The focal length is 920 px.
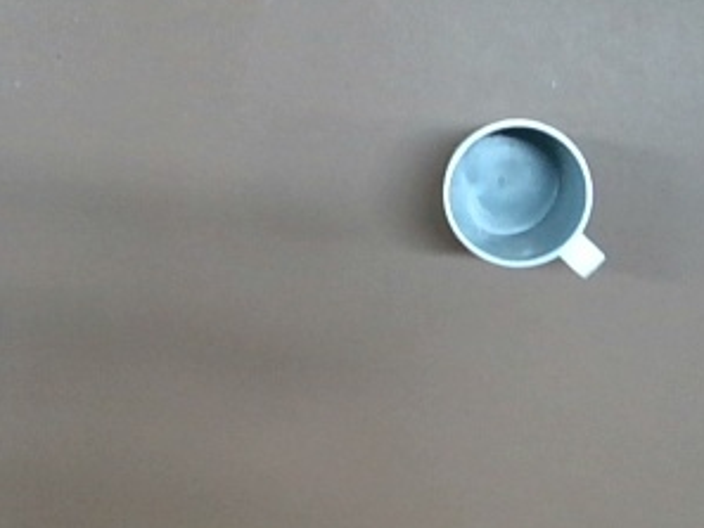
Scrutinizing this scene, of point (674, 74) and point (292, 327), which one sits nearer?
point (674, 74)

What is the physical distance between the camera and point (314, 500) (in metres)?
0.663

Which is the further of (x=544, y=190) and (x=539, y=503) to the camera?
(x=539, y=503)

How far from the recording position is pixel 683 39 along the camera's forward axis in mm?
586

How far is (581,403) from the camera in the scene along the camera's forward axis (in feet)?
2.075

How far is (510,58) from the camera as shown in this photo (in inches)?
23.53

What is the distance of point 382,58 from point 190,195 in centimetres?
16.0

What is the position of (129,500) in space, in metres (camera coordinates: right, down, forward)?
(-0.167, 0.178, 0.677)

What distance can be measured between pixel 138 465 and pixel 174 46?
304 millimetres

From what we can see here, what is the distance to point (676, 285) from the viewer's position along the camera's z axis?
0.613 m

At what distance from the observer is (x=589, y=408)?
2.076 ft

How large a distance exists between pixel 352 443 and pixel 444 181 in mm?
197

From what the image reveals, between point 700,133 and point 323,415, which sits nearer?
point 700,133

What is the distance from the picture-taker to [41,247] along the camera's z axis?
64.8 cm

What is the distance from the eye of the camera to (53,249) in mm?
648

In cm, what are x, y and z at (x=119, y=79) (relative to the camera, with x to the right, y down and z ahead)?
(-16.0, -12.7, 62.2)

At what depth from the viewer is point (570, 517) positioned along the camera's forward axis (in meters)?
0.647

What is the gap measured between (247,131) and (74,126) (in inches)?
4.83

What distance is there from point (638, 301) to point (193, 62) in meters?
0.338

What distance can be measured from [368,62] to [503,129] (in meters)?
0.099

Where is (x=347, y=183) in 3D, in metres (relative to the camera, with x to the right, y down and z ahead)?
(-0.004, -0.054, 0.622)
